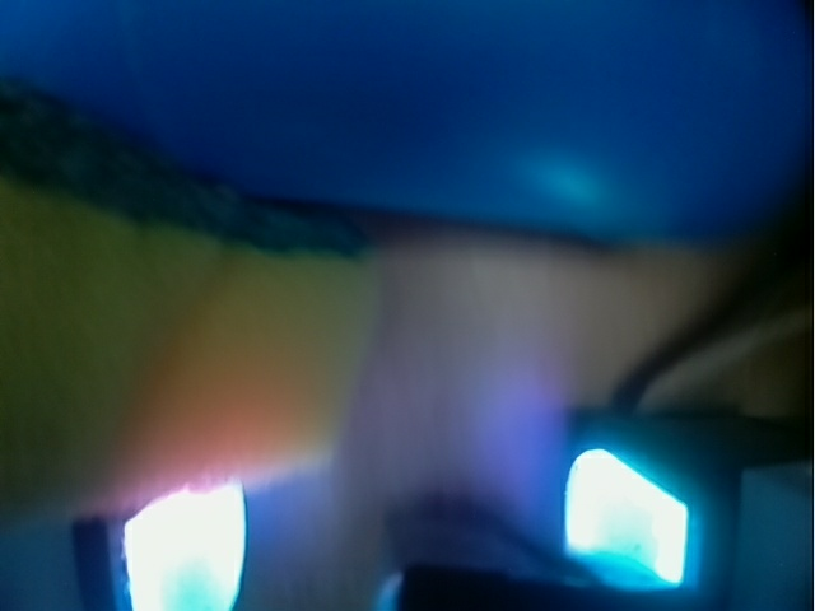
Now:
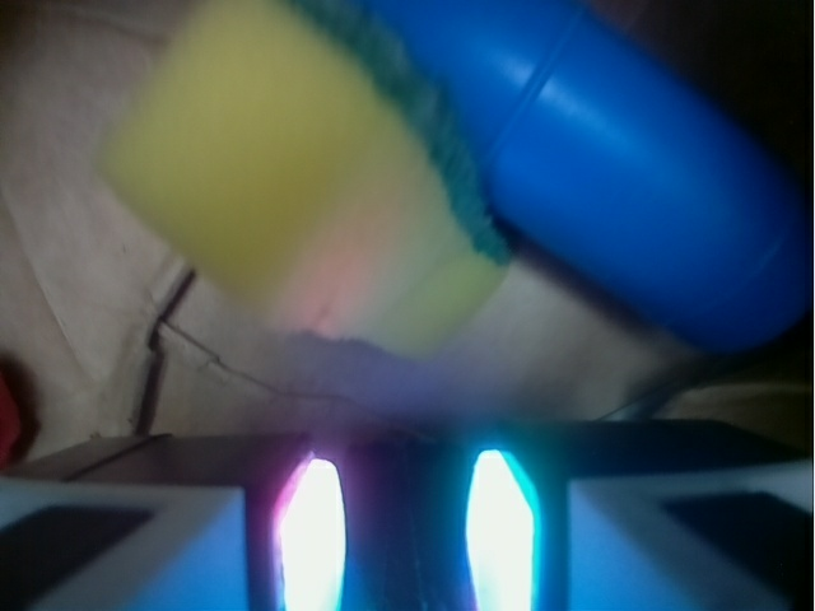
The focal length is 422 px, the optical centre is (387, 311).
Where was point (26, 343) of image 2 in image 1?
out of view
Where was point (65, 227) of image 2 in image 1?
out of view
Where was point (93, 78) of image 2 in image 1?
out of view
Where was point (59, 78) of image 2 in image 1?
out of view
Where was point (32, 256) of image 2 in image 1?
out of view
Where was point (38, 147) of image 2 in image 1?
out of view
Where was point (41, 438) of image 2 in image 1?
out of view
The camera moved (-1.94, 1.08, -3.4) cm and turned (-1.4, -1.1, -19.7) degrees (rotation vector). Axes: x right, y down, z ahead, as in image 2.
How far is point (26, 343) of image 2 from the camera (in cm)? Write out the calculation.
In image 1: out of view, so can't triangulate
Estimated depth ≈ 8.4 cm
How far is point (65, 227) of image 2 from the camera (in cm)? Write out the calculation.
In image 1: out of view, so can't triangulate
Estimated depth ≈ 8.2 cm
